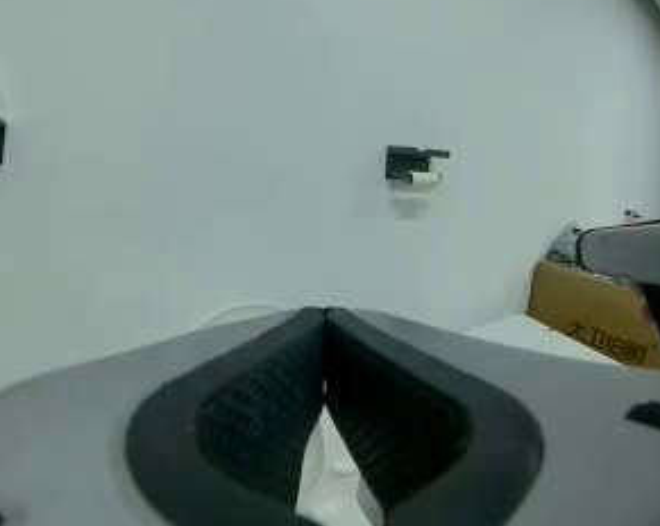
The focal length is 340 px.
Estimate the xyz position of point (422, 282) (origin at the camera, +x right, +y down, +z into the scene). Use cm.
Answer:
(30.9, 7.2, 117.0)

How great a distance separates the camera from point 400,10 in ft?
2.729

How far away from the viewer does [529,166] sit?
4.251ft

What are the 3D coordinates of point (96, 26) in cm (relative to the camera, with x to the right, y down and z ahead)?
(-52.5, -47.8, 53.0)

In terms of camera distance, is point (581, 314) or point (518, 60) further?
point (581, 314)

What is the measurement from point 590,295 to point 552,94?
0.895 metres

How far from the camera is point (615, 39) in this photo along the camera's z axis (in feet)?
4.963

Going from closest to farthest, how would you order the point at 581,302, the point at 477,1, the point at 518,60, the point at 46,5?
the point at 46,5 → the point at 477,1 → the point at 518,60 → the point at 581,302

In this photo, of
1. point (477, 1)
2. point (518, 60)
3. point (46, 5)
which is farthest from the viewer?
point (518, 60)

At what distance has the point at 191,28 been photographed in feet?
2.037

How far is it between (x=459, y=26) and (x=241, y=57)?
0.790m

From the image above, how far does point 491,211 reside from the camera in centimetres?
124.3

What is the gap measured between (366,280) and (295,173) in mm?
396

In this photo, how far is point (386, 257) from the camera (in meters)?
1.068

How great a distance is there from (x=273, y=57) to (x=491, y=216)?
98.2cm

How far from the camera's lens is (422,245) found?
3.692ft

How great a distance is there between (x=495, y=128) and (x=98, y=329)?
140.0 cm

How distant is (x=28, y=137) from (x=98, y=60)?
0.762ft

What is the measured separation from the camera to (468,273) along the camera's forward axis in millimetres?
1267

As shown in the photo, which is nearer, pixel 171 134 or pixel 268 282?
pixel 171 134

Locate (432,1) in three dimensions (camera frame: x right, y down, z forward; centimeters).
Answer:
(35.3, -82.9, 86.8)

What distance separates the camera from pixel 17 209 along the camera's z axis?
59.6cm

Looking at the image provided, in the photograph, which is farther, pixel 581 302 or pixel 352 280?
pixel 581 302
